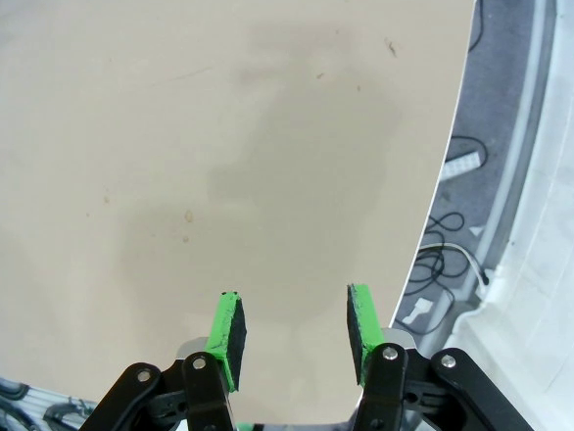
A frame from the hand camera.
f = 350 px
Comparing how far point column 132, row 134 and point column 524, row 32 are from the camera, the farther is point column 524, row 32.
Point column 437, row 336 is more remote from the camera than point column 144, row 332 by 1.187 metres.
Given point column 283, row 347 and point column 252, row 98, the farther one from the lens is point column 283, row 347.
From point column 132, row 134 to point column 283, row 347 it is 0.267 metres.
